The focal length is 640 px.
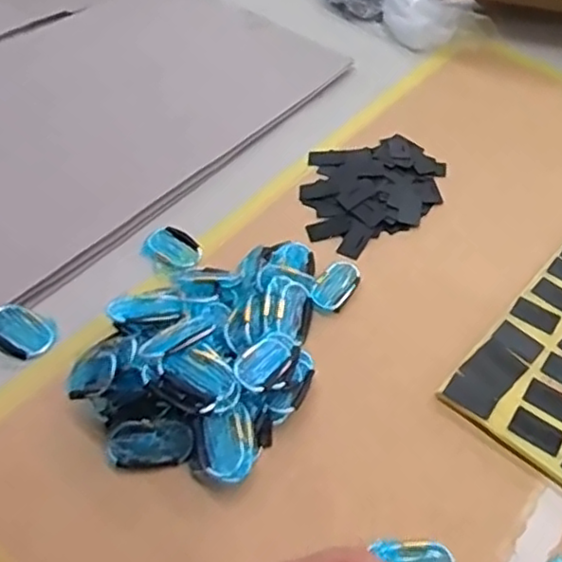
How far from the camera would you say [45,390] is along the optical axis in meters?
0.547

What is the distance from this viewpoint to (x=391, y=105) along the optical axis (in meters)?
0.767

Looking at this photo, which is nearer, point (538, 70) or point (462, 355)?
point (462, 355)

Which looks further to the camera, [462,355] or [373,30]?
[373,30]

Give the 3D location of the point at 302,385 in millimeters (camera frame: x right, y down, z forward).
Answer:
(21, 81, 530)

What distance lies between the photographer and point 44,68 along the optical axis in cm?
88.2

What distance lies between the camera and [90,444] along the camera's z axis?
526 mm

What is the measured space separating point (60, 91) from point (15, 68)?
0.200 ft

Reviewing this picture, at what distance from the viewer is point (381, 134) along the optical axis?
2.426 ft

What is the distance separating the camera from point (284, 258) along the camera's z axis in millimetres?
614

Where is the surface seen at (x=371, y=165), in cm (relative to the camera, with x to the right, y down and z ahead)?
(10.2, -12.8, 69.4)

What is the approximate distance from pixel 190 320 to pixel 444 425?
21.7cm

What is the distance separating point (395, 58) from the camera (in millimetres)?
844

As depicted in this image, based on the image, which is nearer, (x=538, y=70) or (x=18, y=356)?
(x=18, y=356)

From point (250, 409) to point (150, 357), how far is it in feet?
0.279

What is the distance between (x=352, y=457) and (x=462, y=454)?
0.086 meters

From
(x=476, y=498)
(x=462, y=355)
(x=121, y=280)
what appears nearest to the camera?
(x=476, y=498)

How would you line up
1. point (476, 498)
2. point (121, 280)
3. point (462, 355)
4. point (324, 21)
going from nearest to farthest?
1. point (476, 498)
2. point (462, 355)
3. point (121, 280)
4. point (324, 21)

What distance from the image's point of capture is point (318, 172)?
0.708 m

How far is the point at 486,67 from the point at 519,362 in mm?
458

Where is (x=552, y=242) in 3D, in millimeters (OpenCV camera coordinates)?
(277, -38, 613)

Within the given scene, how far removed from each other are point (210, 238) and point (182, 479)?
23.9 cm

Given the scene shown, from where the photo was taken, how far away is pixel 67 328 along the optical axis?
604 mm
